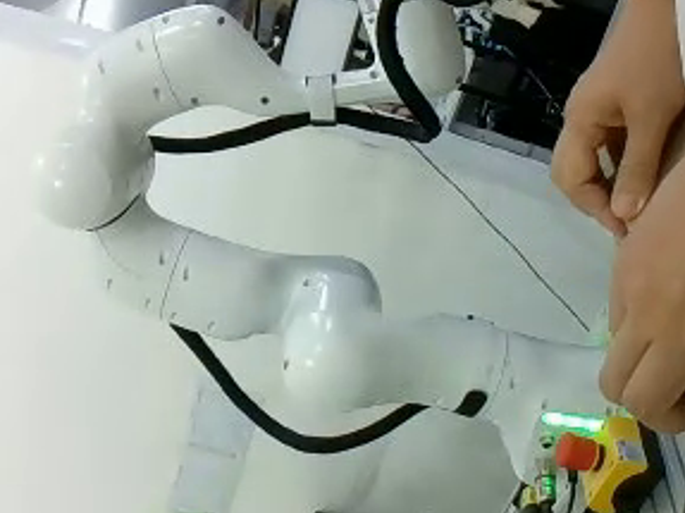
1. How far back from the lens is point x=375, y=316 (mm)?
Depth: 921 millimetres.
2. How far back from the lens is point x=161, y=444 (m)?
Point x=161, y=444 sits about 2.369 metres away.
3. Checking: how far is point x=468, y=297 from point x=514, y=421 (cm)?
About 104.5 centimetres apart.
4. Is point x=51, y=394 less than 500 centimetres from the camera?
yes
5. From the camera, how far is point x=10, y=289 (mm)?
2196 millimetres from the camera.
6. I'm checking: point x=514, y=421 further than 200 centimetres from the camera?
no
